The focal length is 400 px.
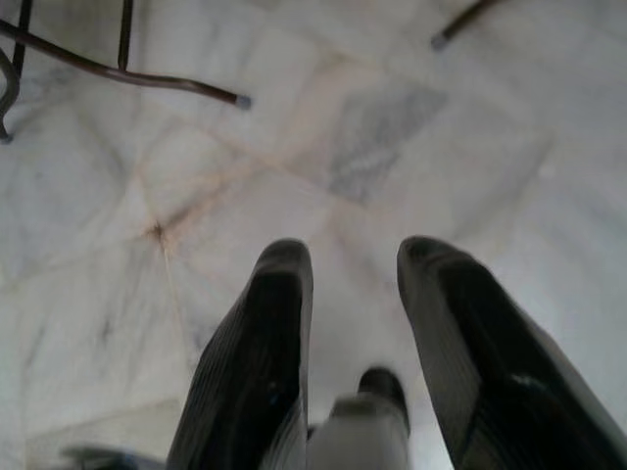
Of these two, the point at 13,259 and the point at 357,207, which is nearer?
the point at 357,207

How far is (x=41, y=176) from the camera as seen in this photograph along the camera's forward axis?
3.046 ft

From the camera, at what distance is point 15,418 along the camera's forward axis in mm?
817

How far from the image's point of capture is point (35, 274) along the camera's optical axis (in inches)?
34.65

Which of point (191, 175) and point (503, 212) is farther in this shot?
point (191, 175)

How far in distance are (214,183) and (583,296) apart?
2.199ft

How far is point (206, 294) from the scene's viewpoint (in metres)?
0.746

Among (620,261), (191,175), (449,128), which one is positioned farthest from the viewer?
(191,175)

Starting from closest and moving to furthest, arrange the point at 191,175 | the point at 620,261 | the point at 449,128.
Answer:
1. the point at 620,261
2. the point at 449,128
3. the point at 191,175

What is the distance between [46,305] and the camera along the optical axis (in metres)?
0.855

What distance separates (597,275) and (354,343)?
38.4cm

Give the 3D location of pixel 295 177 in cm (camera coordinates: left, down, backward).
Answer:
(3.5, -10.2, -75.6)

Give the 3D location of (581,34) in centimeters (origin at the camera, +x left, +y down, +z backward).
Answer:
(-53.0, -38.9, -78.0)

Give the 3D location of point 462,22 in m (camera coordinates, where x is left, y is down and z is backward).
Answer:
(-0.274, -0.385, -0.725)

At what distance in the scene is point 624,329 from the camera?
570 mm

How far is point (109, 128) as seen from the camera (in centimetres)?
90.3

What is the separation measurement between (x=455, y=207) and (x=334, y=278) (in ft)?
0.778

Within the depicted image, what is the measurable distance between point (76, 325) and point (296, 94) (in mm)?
661

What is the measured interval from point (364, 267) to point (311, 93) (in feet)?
1.240

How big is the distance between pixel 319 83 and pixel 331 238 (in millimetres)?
331

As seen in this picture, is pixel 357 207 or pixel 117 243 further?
pixel 117 243

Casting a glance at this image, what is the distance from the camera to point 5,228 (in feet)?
3.045

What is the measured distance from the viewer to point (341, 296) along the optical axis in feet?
2.236
